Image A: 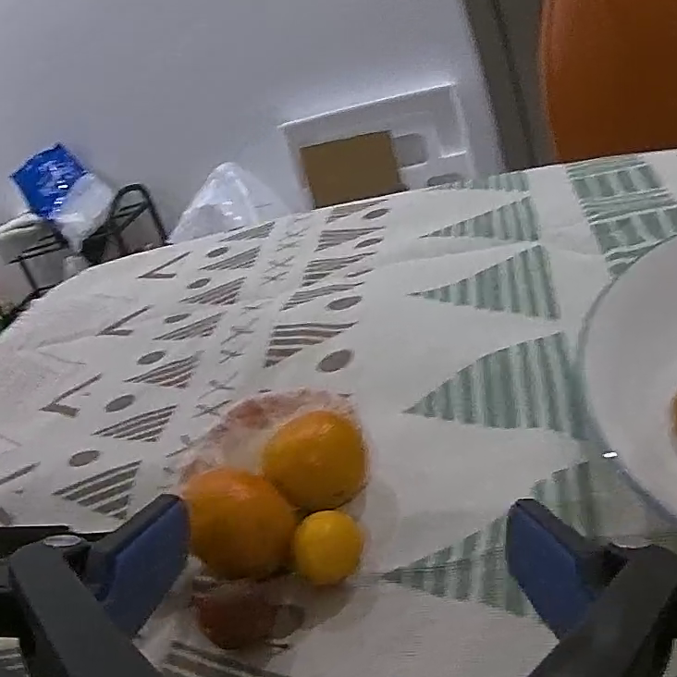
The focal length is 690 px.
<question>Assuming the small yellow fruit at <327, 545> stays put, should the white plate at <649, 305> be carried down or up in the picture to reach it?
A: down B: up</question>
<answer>A</answer>
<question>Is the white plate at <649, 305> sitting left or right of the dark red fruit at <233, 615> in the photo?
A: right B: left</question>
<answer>A</answer>
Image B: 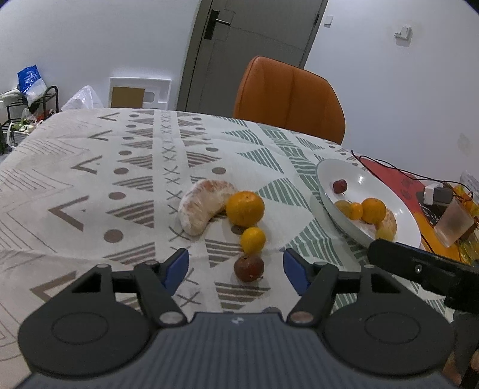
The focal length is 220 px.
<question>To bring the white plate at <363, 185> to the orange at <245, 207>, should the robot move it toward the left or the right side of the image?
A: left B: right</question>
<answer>A</answer>
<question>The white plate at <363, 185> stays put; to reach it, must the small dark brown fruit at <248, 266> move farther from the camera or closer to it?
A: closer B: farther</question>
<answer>B</answer>
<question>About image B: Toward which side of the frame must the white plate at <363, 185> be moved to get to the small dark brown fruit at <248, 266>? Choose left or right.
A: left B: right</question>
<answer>A</answer>
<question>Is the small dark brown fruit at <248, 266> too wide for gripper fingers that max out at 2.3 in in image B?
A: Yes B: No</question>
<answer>B</answer>
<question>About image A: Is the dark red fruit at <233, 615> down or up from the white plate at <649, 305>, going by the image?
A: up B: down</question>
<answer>B</answer>
